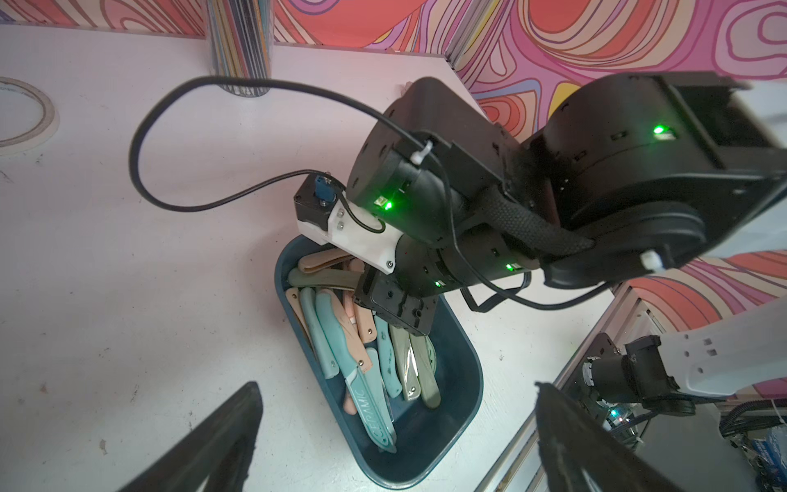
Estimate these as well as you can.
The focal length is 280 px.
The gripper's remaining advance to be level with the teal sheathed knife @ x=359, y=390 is 12.7 centimeters.
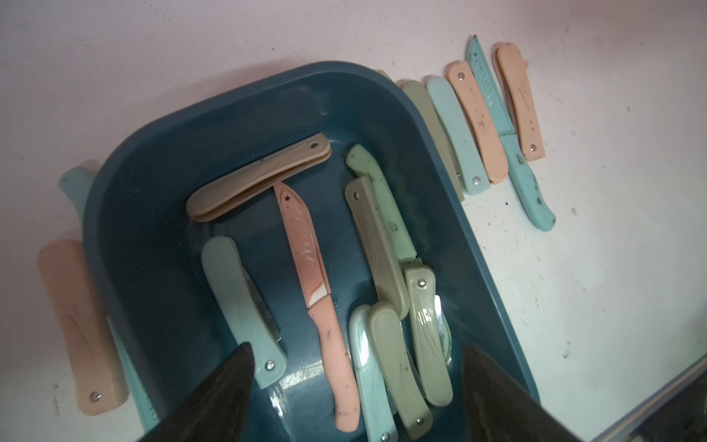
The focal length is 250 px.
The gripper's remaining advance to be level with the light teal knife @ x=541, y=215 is 12.5 centimeters.
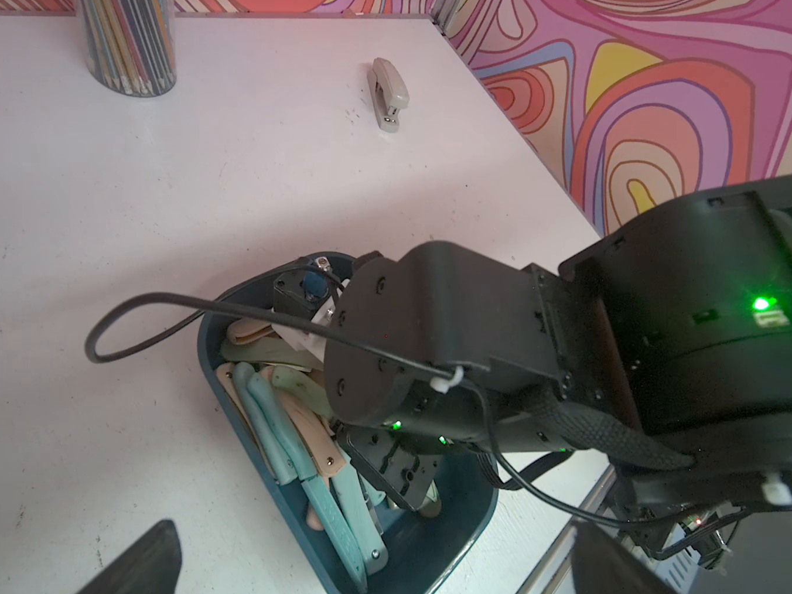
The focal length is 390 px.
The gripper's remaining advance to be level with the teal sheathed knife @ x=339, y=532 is 13.3 centimeters.
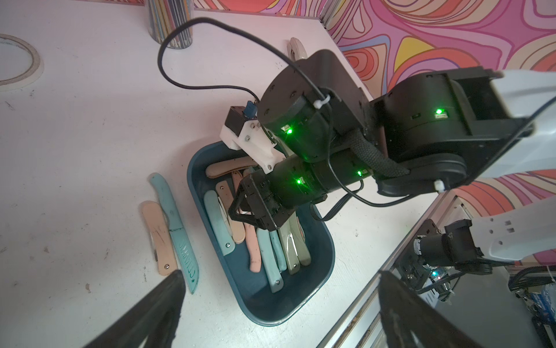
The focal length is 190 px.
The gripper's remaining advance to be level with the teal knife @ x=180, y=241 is 13.7 centimeters.
